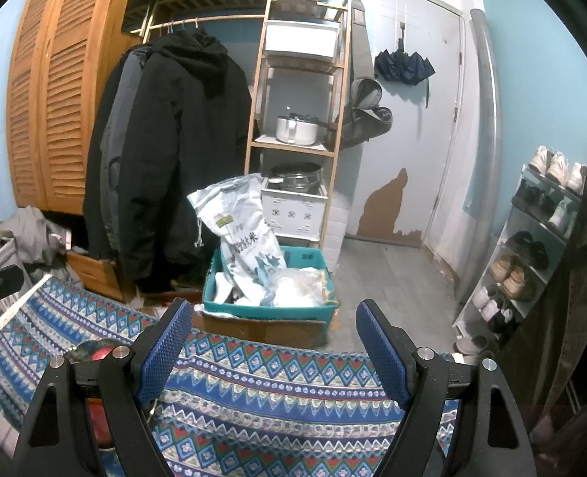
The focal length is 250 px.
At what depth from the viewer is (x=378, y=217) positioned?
1731 millimetres

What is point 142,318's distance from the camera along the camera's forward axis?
455 millimetres

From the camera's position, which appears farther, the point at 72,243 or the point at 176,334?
the point at 72,243

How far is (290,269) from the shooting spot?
64.7cm

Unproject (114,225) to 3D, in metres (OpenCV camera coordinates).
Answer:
(-0.528, -0.038, 0.594)

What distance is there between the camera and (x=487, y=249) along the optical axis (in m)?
1.105

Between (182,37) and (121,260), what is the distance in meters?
0.705

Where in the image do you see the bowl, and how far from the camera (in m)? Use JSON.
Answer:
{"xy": [86, 350], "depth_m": 0.329}

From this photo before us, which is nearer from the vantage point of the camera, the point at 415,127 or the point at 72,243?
the point at 72,243

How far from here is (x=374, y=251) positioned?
1.682 meters

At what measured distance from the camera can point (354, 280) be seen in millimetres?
1354

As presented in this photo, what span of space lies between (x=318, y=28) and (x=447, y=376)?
0.827m

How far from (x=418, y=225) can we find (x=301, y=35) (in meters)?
1.601

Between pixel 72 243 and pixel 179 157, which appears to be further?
pixel 72 243

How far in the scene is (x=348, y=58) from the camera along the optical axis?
0.667 m

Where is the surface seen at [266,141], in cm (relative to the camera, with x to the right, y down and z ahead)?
(-8.9, -32.8, 78.9)

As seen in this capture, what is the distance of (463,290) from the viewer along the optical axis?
4.032 ft

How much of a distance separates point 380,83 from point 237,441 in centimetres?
176.0
